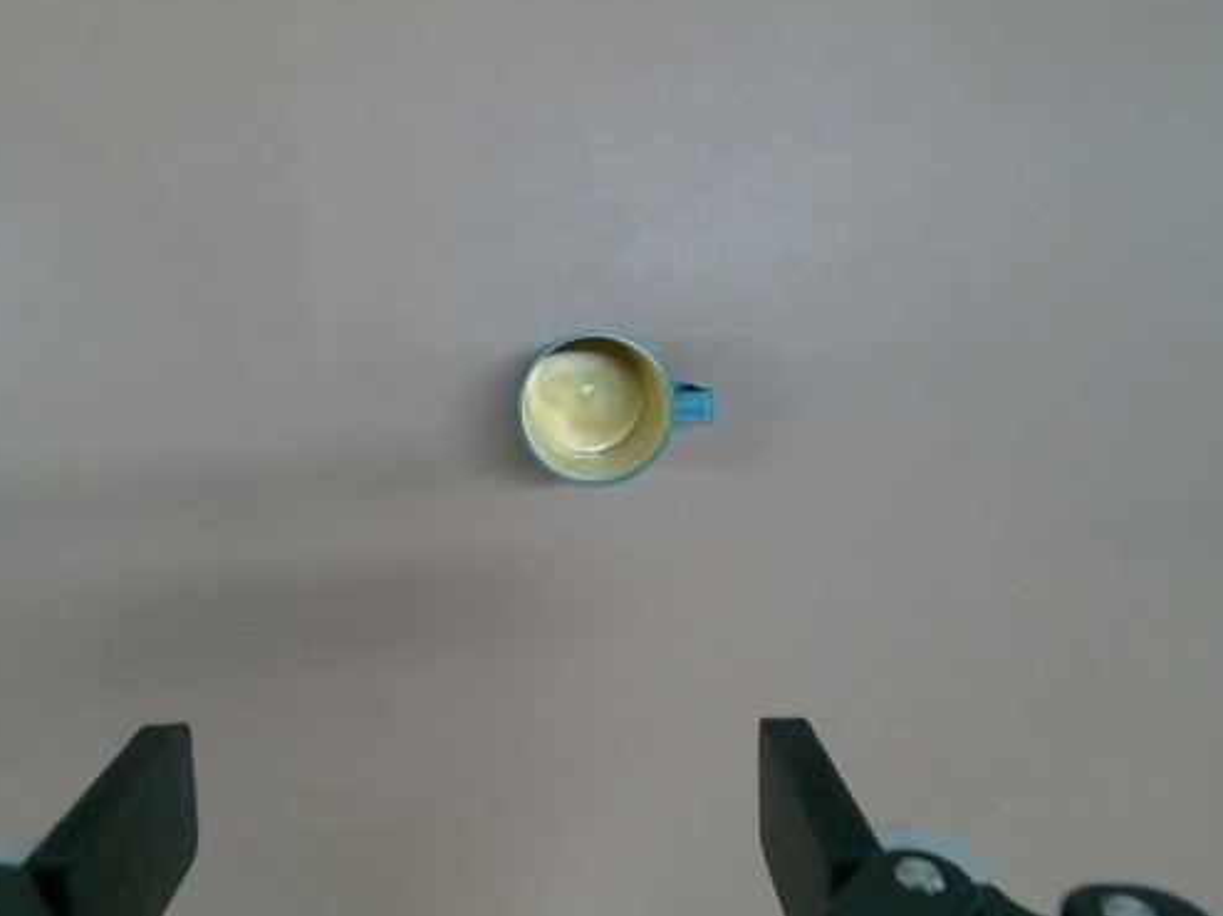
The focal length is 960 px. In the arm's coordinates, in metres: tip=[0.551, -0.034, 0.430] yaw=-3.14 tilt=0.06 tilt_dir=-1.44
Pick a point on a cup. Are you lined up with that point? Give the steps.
Cup: at (602, 407)
Where the gripper would land: (523, 444)
Gap right in the image ≈ 0.050 m
Gap up in the image ≈ 0.023 m
Image right, in the arm's axes = (cos(yaw), sin(yaw)) = (cos(-3.14), sin(-3.14)) = (-1.000, -0.002)
Image up, in the arm's axes = (-sin(yaw), cos(yaw)) = (0.002, -1.000)
Move = gap right * image right + gap up * image up = 0.050 * (-1.000, -0.002) + 0.023 * (0.002, -1.000) = (-0.050, -0.023) m
Target = tip + move = (0.551, -0.034) + (-0.050, -0.023) = (0.501, -0.057) m
Distance to move = sqrt((-0.050)^2 + (-0.023)^2) = 0.055 m
Lined up (within 0.02 m)? 0.055 >= 0.02, so no
